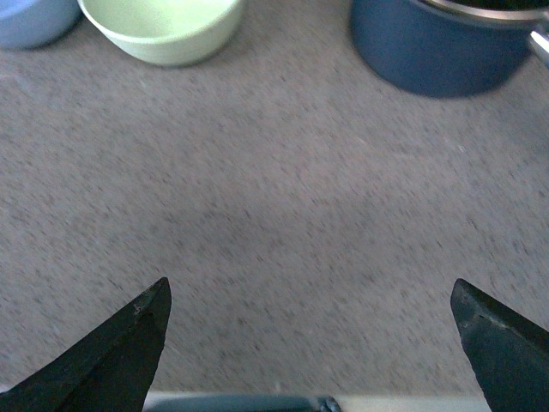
(1) if the hand moves 40 cm straight ahead, does it still fall short of the blue bowl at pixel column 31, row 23
(yes/no)
Solution: No
(2) Is the blue bowl to the gripper's left or to its right?
Solution: left
(3) In gripper-forward terms, how far away is the dark blue saucepan from the tips in cm?
Solution: 19
